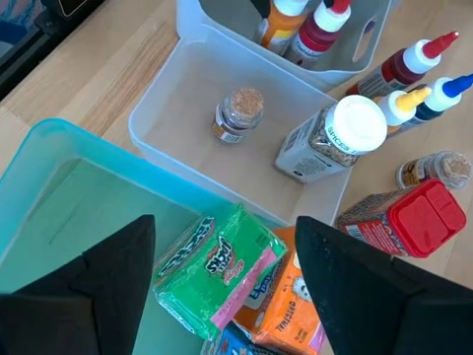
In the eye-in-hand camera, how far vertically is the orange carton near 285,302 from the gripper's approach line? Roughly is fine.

3 in down

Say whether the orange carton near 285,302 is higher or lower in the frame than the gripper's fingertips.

lower

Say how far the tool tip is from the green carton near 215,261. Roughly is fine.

about 3 in

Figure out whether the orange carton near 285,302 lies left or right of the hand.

right

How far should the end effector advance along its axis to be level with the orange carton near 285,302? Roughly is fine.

about 2 in

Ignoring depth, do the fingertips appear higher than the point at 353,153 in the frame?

no

